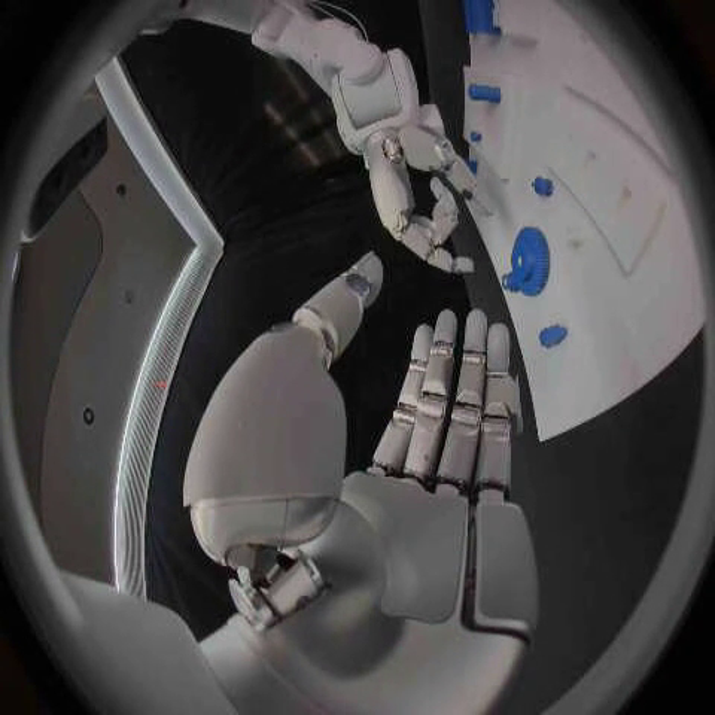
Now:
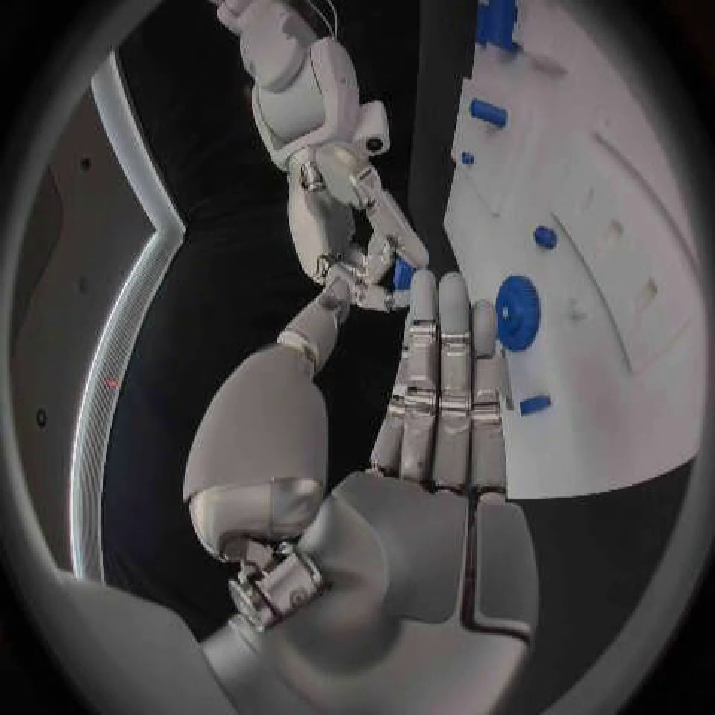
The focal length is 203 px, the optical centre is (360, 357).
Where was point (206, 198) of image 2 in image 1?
[240, 212]
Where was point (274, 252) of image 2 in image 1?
[311, 253]
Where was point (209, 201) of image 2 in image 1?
[243, 215]
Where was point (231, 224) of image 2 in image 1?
[266, 232]
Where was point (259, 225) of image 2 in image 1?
[294, 230]
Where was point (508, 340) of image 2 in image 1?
[525, 286]
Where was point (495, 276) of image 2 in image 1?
[510, 234]
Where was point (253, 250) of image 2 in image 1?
[290, 254]
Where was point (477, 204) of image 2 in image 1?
[489, 175]
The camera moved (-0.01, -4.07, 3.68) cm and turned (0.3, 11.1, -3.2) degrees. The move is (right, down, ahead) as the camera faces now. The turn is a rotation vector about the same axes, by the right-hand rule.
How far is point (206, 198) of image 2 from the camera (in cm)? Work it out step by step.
Same point in image 1: (240, 212)
Lens distortion: too large to triangulate
Estimated depth ≈ 113.1 cm
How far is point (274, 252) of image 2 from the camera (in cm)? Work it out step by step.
Same point in image 1: (311, 253)
Lens distortion: too large to triangulate
Estimated depth ≈ 96.6 cm
